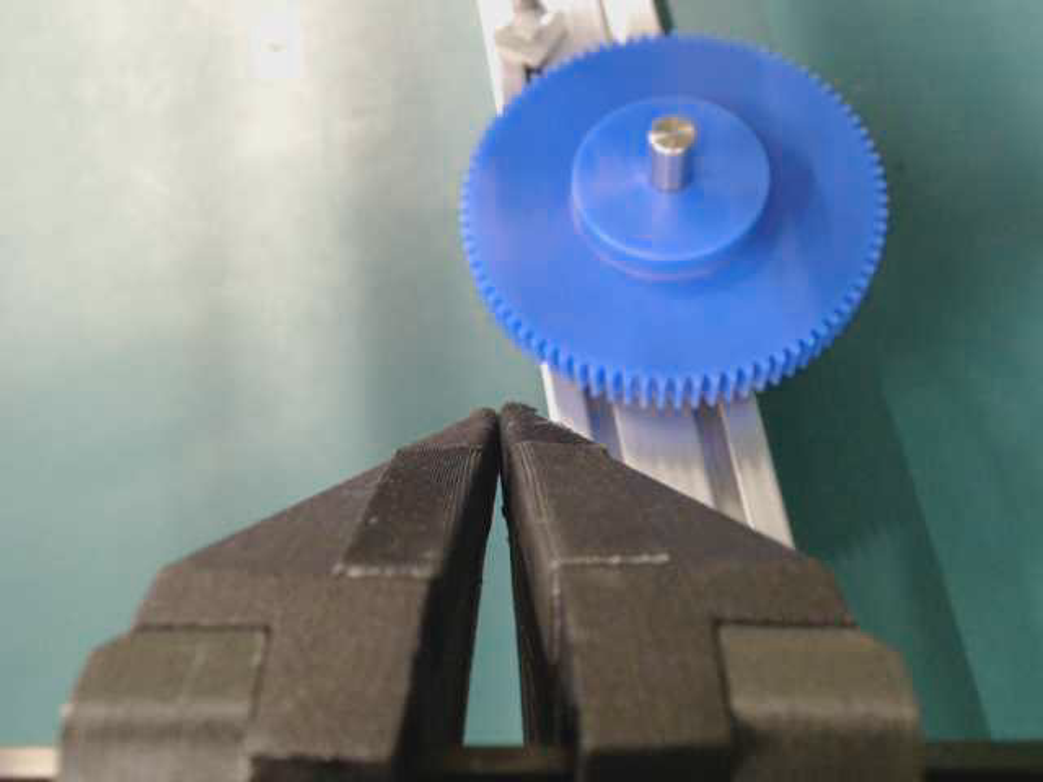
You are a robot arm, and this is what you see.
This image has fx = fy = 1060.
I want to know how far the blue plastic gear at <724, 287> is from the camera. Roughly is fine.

29 cm

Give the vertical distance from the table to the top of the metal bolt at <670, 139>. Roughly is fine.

8 cm

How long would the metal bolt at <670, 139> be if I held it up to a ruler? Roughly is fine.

2 cm

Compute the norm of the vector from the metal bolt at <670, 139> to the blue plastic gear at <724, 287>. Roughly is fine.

4 cm

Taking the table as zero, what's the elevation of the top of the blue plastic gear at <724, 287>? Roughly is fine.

6 cm

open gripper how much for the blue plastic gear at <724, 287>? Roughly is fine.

12 cm

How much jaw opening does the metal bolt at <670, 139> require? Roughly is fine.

1 cm

